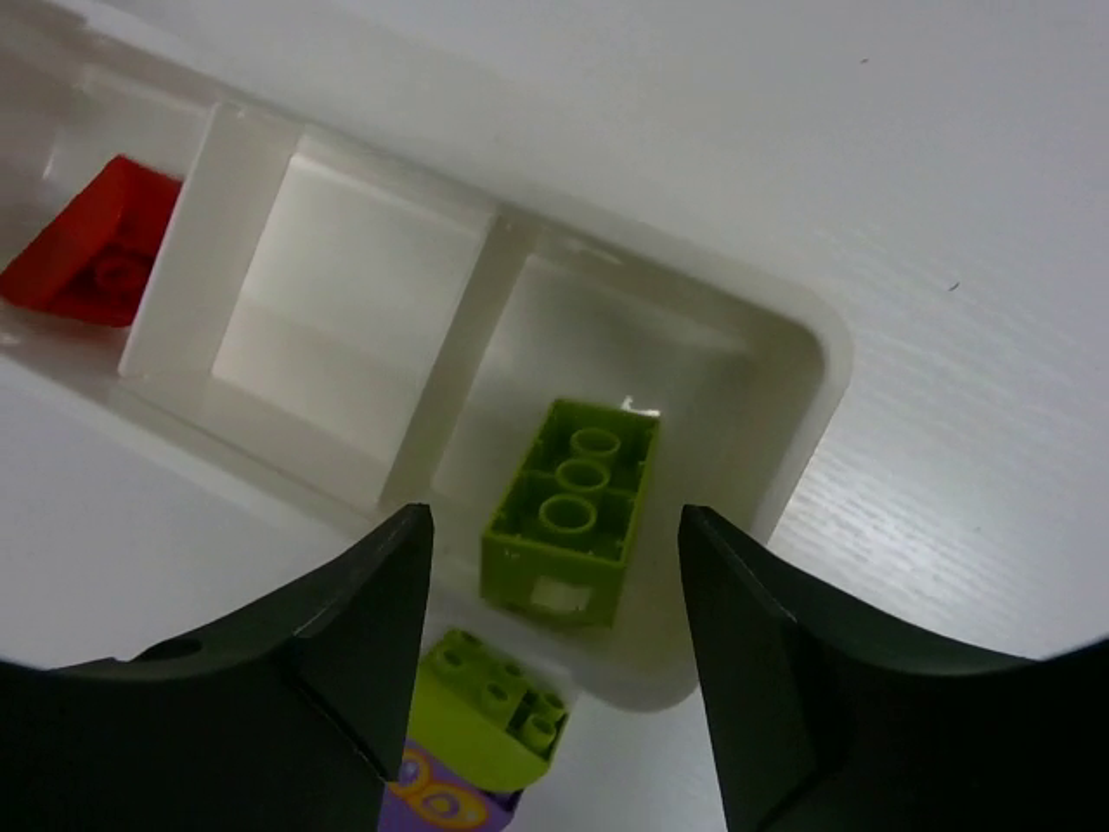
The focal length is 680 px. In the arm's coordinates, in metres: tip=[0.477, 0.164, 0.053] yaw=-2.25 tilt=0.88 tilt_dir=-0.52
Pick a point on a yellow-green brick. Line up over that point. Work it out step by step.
Yellow-green brick: pixel (570, 512)
Spot straight below the gripper: (557, 521)
Offset right in the image ≈ 0.002 m
Offset up in the image ≈ 0.001 m
Image right, in the arm's axes = (cos(yaw), sin(yaw)) = (cos(-2.25), sin(-2.25)) = (-0.628, -0.778)
Image up, in the arm's axes = (-sin(yaw), cos(yaw)) = (0.778, -0.628)
Move = offset right * image right + offset up * image up = 0.002 * (-0.628, -0.778) + 0.001 * (0.778, -0.628) = (0.000, -0.002) m
Goal = tip + move = (0.477, 0.164) + (0.000, -0.002) = (0.477, 0.162) m
Distance to move = sqrt(0.000^2 + (-0.002)^2) = 0.002 m
Lined up to begin with (within 0.02 m)? 0.002 < 0.02, so yes
